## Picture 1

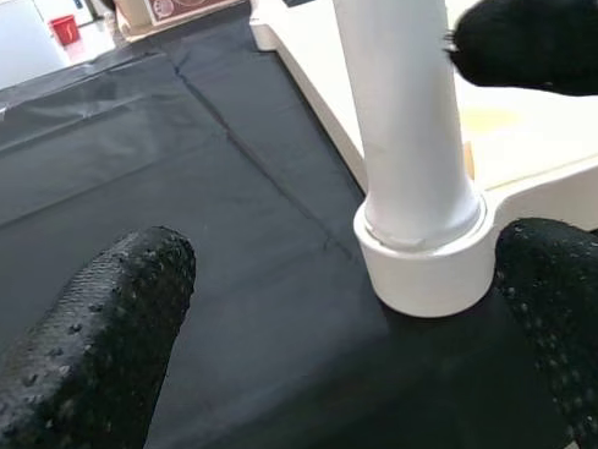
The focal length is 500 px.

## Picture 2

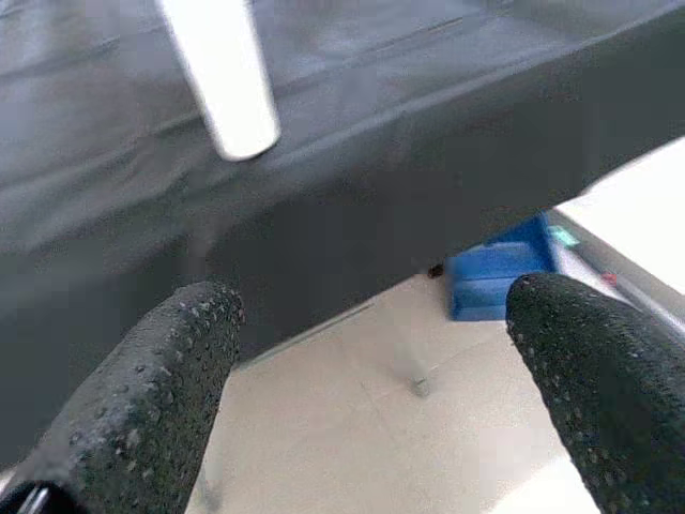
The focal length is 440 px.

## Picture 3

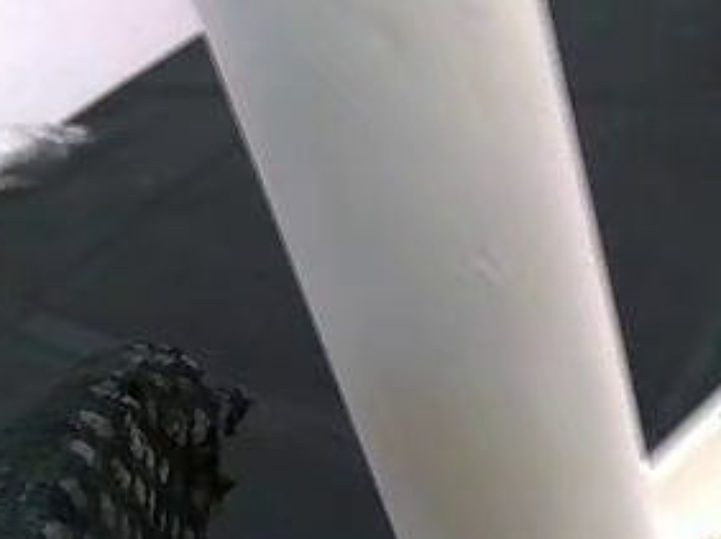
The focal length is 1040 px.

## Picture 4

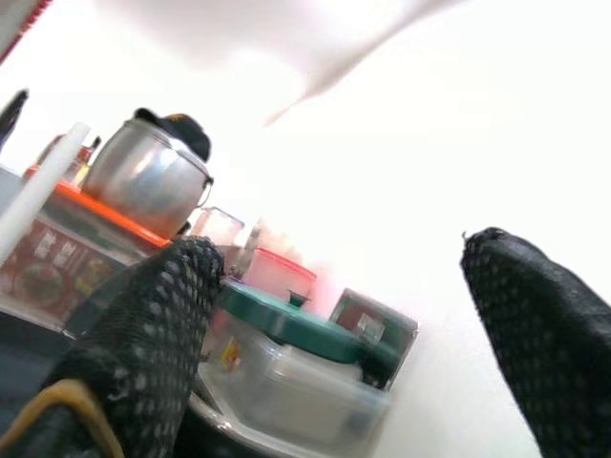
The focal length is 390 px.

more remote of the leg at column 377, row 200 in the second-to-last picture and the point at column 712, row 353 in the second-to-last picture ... The point at column 712, row 353 in the second-to-last picture.
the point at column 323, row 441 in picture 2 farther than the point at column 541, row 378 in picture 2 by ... 76.1 centimeters.
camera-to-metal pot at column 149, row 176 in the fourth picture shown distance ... 90.4 centimeters.
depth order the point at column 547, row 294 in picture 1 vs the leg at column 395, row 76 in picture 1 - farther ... The leg at column 395, row 76 in picture 1.
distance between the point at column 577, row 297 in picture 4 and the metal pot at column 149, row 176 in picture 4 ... 94.2 centimeters.
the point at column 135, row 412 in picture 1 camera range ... 7.4 centimeters.
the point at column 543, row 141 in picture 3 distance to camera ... 12.0 centimeters.
